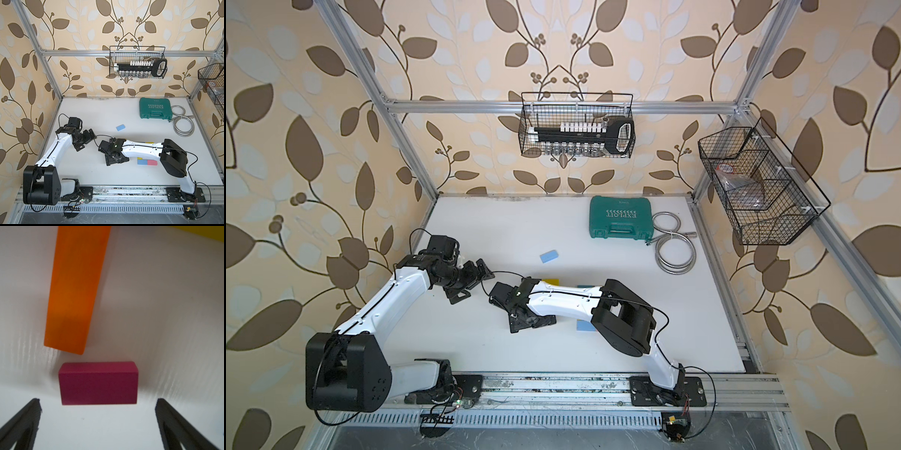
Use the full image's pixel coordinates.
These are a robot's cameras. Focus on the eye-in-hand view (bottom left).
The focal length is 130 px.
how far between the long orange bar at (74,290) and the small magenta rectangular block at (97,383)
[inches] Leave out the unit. 2.6
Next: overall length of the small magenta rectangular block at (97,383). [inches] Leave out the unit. 2.4
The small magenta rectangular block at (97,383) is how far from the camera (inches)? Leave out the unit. 3.8
